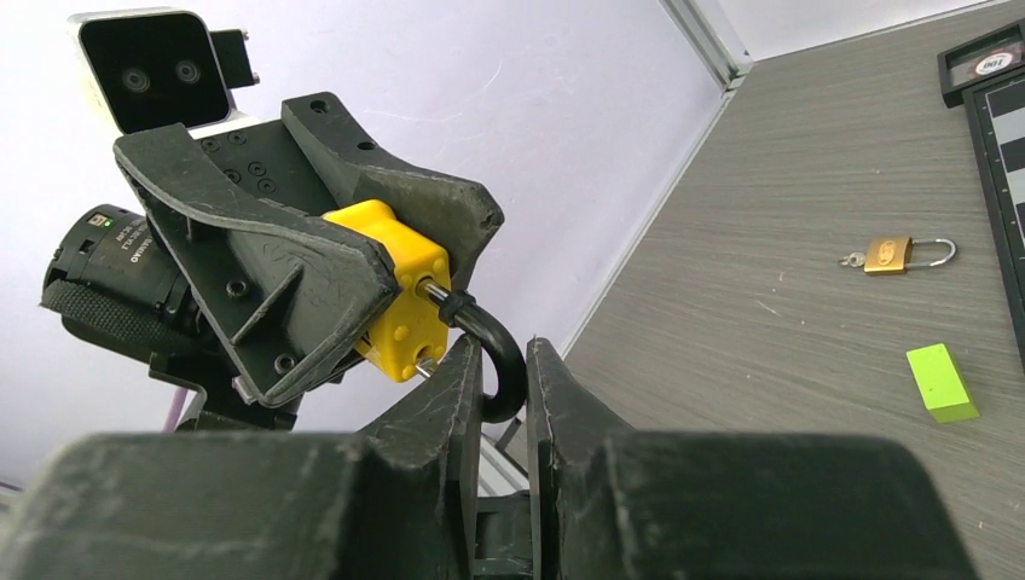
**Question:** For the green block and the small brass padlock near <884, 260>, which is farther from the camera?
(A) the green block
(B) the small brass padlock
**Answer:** (B)

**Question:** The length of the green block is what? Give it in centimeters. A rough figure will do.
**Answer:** 5 centimetres

